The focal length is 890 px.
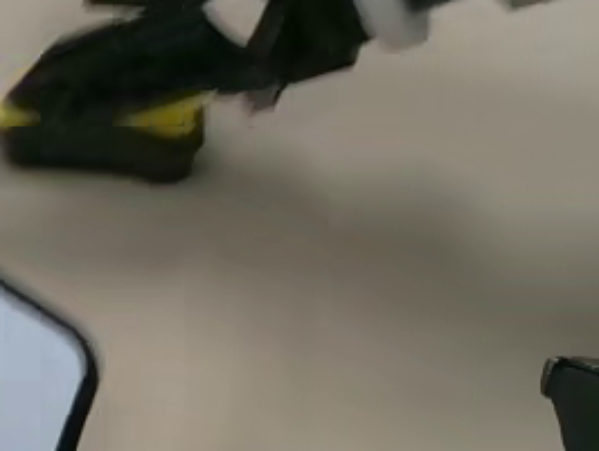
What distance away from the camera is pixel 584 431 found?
0.098m

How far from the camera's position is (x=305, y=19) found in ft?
0.856

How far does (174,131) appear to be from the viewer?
309 millimetres

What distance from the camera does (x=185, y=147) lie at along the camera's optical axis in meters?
0.314

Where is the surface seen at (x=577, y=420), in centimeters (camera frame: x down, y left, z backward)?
(2.1, -3.0, -9.9)

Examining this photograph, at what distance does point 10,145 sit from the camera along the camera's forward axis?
32.7 centimetres

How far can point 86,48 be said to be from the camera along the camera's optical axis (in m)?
0.282

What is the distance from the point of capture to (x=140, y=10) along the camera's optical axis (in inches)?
11.33

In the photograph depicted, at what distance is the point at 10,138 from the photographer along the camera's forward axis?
32.3 cm

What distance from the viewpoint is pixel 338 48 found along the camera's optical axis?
0.266 metres

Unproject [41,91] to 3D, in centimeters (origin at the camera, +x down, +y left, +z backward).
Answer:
(-4.4, 8.5, -29.2)
